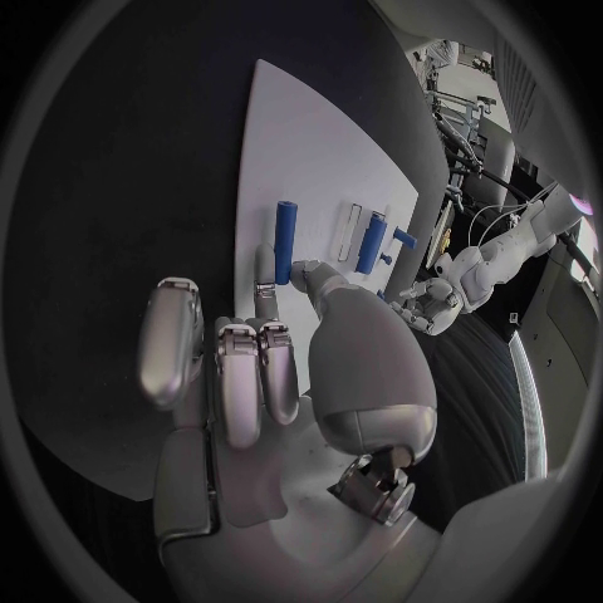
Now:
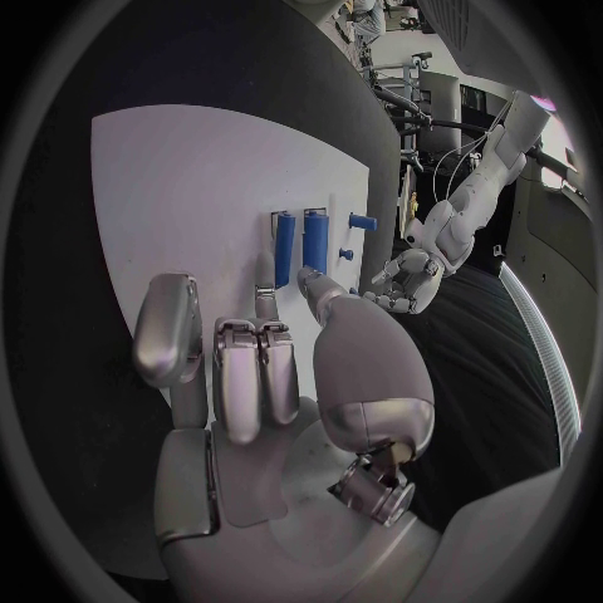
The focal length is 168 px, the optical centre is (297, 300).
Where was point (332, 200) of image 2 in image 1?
[387, 210]
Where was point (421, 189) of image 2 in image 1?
[456, 228]
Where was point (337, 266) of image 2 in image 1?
[376, 266]
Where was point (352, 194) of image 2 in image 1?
[401, 211]
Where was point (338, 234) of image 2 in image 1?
[384, 240]
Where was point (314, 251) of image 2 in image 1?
[369, 248]
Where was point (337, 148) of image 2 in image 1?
[400, 169]
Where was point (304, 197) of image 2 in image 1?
[371, 200]
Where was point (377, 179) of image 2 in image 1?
[422, 205]
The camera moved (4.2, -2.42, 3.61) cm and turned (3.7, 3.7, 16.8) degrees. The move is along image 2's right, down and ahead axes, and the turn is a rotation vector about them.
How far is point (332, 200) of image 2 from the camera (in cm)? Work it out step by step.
Same point in image 1: (387, 210)
Lens distortion: too large to triangulate
Depth ~ 20.5 cm
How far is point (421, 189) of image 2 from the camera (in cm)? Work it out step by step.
Same point in image 1: (456, 228)
Lens distortion: too large to triangulate
Depth ~ 153.0 cm
